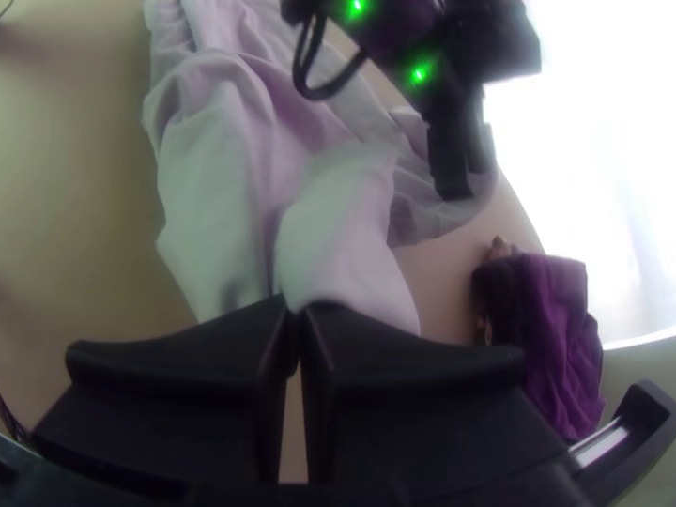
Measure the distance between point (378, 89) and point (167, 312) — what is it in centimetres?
39.8

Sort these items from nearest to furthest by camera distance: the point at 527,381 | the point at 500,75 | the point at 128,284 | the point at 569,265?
the point at 500,75, the point at 128,284, the point at 527,381, the point at 569,265

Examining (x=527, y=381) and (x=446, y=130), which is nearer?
(x=446, y=130)

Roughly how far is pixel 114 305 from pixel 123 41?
0.33m

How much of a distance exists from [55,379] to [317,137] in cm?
36.3

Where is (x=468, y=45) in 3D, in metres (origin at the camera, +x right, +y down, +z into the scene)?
(0.082, -0.118, 0.150)

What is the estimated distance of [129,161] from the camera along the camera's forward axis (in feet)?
0.86

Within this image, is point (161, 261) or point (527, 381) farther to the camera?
point (527, 381)

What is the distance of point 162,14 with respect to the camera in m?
0.28

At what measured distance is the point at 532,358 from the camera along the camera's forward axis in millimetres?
326

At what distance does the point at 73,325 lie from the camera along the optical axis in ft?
0.69

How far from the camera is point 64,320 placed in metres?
0.21

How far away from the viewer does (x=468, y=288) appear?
409mm

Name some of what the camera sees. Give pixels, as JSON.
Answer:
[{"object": "shirt", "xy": [343, 234]}]

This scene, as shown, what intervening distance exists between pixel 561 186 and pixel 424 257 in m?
0.49

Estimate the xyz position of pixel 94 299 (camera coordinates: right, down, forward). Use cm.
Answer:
(-21.2, 4.8, 22.5)

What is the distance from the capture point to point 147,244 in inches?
10.11

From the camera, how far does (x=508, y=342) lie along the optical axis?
0.35 m
